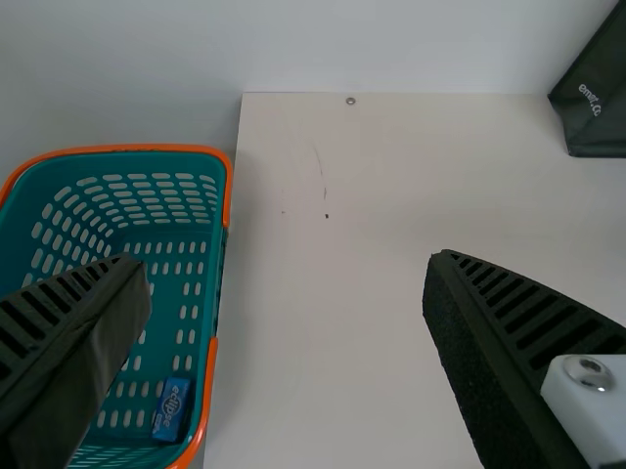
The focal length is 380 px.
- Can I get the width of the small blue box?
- 3.9cm
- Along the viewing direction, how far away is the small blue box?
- 50.4cm
